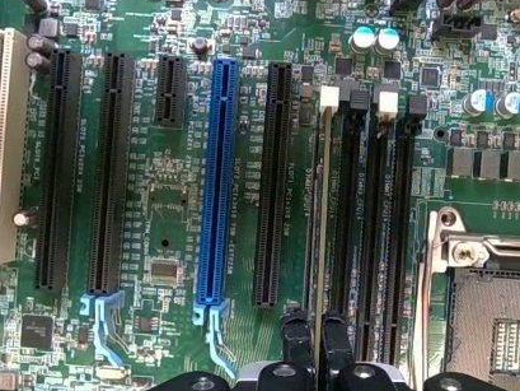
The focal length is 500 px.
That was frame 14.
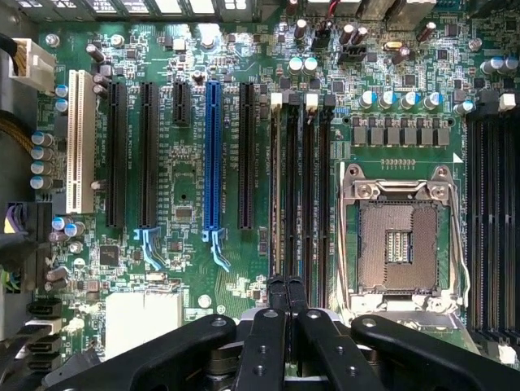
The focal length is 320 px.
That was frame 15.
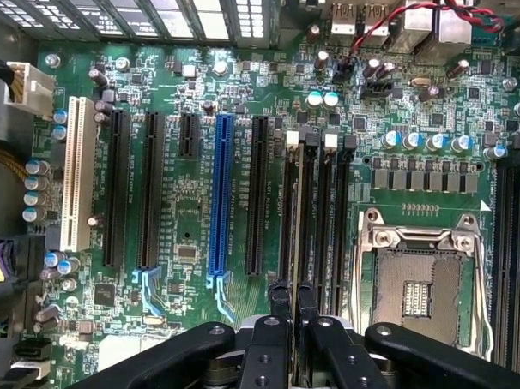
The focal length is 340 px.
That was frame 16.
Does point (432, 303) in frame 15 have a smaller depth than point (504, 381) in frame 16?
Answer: no
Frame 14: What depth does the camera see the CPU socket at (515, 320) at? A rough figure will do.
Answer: roughly 19cm
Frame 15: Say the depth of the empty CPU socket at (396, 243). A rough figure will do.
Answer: roughly 20cm
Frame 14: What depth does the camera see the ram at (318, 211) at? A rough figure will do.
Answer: roughly 19cm
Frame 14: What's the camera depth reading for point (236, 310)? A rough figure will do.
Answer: roughly 19cm
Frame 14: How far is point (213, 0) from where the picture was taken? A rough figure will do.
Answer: roughly 19cm
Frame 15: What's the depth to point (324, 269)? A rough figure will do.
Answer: roughly 20cm
